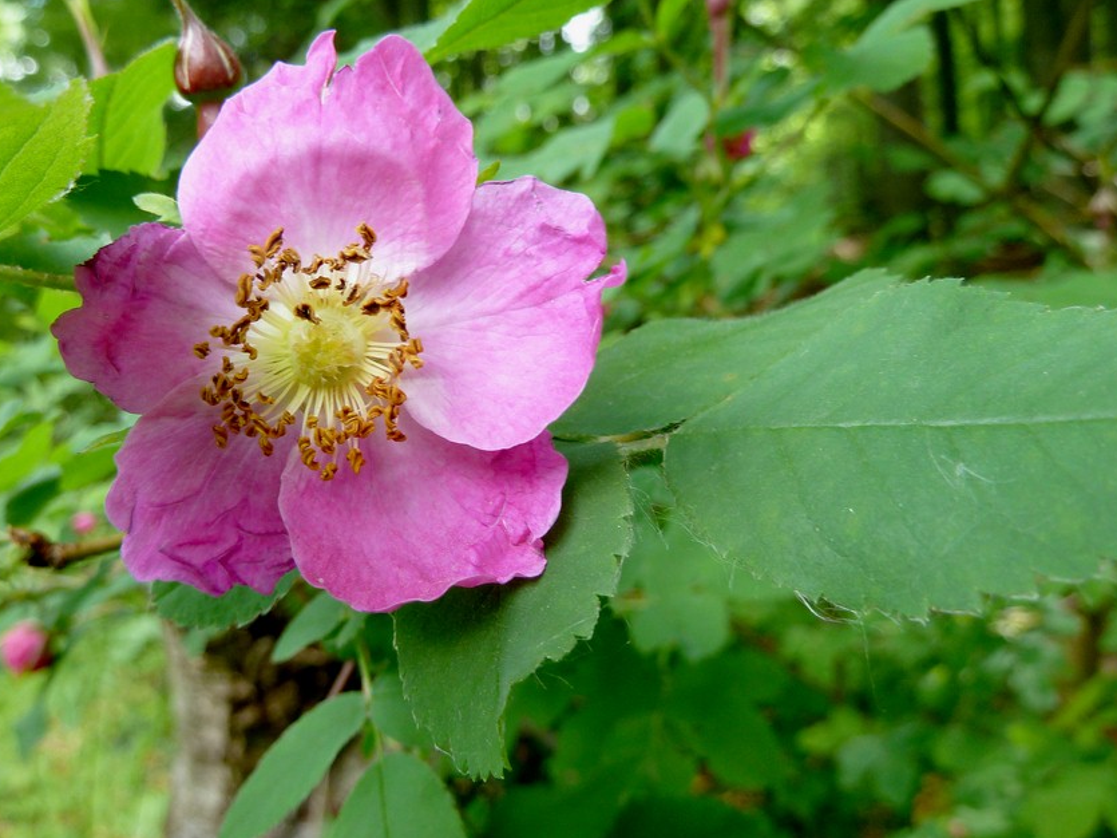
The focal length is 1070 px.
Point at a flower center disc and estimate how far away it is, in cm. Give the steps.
Location: (312, 354)
Edge pixels: (269, 455), (359, 225)
Apparent size = √((359 - 269)² + (455 - 225)²) = 247 px
Actual size ≈ 2.2 cm
Distance = focal length · actual size / apparent size = 1070 · 2.2 / 247 = 9.5 cm
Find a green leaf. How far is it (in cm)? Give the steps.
Location: (698, 363)
Edge pixels: (553, 429), (892, 280)
Apparent size = √((892 - 553)² + (429 - 280)²) = 370 px
Actual size ≈ 3.2 cm
Distance = focal length · actual size / apparent size = 1070 · 3.2 / 370 = 9.3 cm
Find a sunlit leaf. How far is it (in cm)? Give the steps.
Location: (515, 620)
Edge pixels: (428, 730), (625, 477)
Apparent size = √((625 - 428)² + (730 - 477)²) = 321 px
Actual size ≈ 2.3 cm
Distance = focal length · actual size / apparent size = 1070 · 2.3 / 321 = 7.7 cm
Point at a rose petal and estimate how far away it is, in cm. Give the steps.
Location: (333, 162)
Edge pixels: (179, 189), (470, 137)
Apparent size = √((470 - 179)² + (189 - 137)²) = 296 px
Actual size ≈ 2.3 cm
Distance = focal length · actual size / apparent size = 1070 · 2.3 / 296 = 8.3 cm
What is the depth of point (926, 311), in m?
0.077
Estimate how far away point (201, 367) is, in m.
0.091
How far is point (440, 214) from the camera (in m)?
0.084
